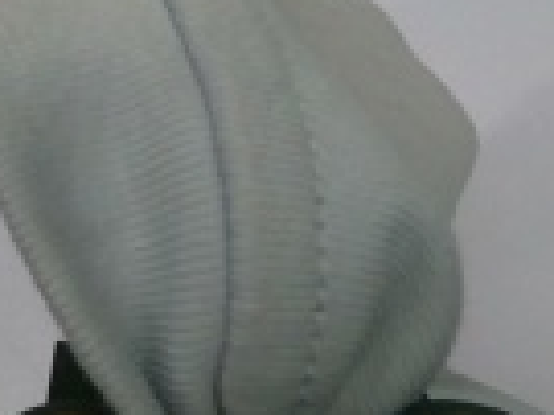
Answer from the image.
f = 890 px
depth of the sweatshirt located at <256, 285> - 7.9cm.
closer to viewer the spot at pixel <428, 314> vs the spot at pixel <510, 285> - The spot at pixel <428, 314>.
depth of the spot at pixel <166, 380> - 8.0cm.
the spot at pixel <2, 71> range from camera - 8.0cm.
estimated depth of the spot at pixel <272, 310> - 8.0cm.
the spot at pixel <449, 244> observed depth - 8.7cm.
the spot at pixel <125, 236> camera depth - 8.1cm.
